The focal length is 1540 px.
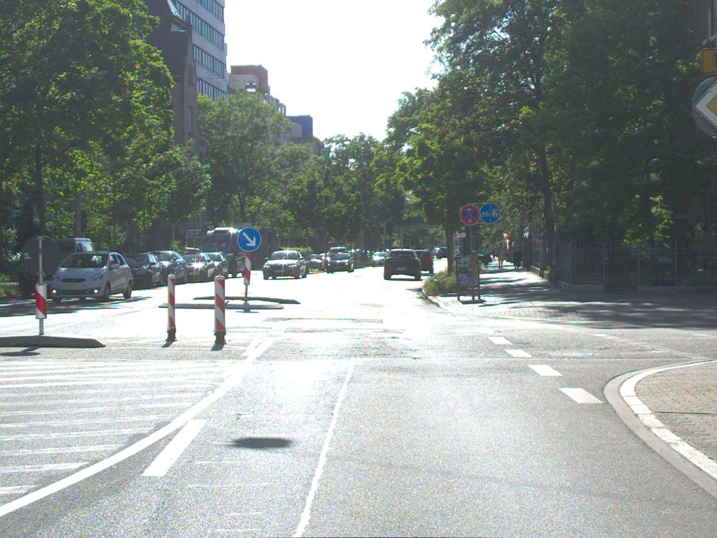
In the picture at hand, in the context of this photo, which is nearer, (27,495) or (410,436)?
(27,495)

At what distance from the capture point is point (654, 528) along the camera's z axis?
8.22 metres

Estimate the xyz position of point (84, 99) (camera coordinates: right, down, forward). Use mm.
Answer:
(-8762, -5394, 49255)

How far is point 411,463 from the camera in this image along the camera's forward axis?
10654 mm

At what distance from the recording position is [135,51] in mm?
51658

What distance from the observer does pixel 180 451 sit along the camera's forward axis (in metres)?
11.1

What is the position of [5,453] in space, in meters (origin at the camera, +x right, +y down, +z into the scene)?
(-2.52, 1.30, 10.98)

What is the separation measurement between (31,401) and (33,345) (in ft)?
25.8

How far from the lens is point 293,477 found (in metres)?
9.94

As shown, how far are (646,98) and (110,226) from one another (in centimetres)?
3977

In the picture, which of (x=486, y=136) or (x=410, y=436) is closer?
(x=410, y=436)

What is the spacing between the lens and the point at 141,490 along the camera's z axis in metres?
9.35

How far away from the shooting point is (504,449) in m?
11.3

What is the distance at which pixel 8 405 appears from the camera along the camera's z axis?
14.2 m

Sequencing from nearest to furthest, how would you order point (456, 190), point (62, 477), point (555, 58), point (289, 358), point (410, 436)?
point (62, 477), point (410, 436), point (289, 358), point (555, 58), point (456, 190)

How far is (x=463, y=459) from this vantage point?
10732 mm

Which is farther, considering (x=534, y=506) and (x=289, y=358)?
(x=289, y=358)

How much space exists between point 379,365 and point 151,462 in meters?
8.61

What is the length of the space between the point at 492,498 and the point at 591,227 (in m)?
42.0

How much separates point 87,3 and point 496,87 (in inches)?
590

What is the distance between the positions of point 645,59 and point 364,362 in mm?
29587

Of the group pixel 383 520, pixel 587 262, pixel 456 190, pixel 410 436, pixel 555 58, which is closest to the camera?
pixel 383 520

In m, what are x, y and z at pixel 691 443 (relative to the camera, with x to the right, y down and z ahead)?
(2.56, 1.34, 11.82)
